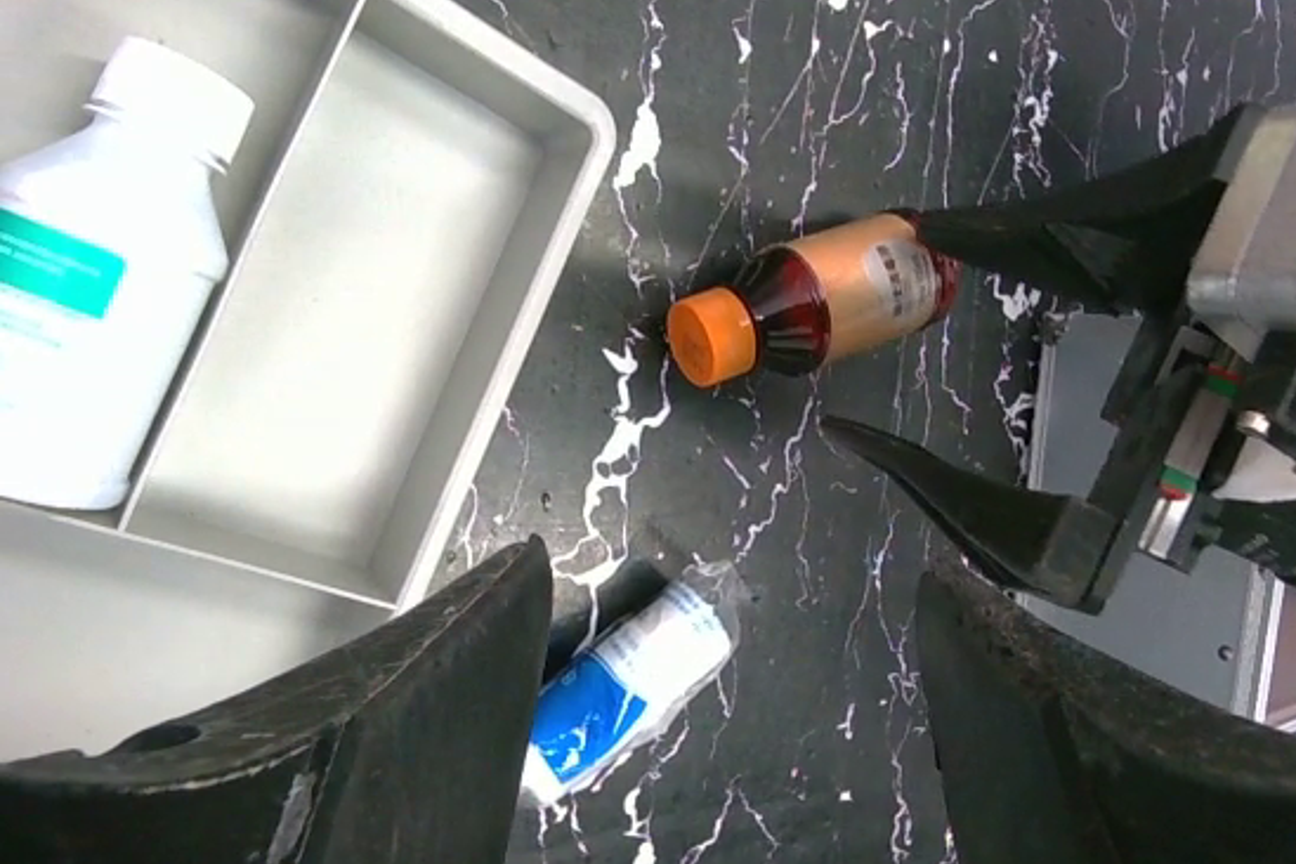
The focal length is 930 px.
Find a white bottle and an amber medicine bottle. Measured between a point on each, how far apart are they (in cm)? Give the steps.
White bottle: at (112, 246), depth ≈ 18.8 cm
Amber medicine bottle: at (836, 293), depth ≈ 29.2 cm
Gap across the image ≈ 16.0 cm
Depth gap = 29.2 - 18.8 = 10.4 cm
Straight-line distance = √(gap across the image² + depth gap²) = √(16.0² + 10.4²) = 19.1 cm
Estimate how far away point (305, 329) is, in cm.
25.0
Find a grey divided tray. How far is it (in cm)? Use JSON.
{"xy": [407, 190], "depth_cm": 25.9}
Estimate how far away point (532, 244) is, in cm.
26.0
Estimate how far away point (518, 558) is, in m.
0.133
